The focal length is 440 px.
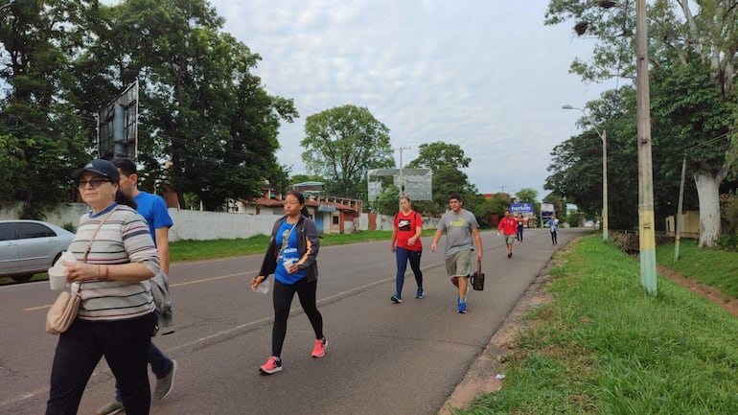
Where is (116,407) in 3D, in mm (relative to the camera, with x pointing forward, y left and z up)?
(3311, 1906, -1512)

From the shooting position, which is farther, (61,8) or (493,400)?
(61,8)

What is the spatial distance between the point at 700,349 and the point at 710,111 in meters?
18.5

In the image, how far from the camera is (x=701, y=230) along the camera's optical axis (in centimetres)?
2075

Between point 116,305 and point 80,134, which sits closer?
point 116,305

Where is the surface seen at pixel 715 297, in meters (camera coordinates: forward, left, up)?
(13.83, -10.92, -2.84)

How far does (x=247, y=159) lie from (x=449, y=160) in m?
42.2

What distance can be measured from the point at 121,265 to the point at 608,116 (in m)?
46.3

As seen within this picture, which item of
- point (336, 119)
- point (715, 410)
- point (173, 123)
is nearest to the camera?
point (715, 410)

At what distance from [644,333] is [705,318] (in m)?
3.43

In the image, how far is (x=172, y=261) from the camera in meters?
15.6

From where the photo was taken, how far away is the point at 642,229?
25.8 ft

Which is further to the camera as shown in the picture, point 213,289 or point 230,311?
point 213,289

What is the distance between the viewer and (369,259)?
1545 centimetres

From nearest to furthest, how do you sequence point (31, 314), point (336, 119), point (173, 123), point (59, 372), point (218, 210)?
point (59, 372), point (31, 314), point (173, 123), point (218, 210), point (336, 119)

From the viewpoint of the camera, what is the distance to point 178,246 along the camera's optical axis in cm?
2139

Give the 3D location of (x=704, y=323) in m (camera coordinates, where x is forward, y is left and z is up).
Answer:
(6.40, -4.90, -1.69)

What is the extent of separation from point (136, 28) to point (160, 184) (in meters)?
8.92

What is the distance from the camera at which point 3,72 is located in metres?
19.3

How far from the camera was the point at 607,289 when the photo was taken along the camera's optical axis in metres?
7.61

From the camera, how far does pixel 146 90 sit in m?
25.0

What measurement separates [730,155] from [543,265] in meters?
6.75

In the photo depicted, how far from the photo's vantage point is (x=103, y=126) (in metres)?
18.2
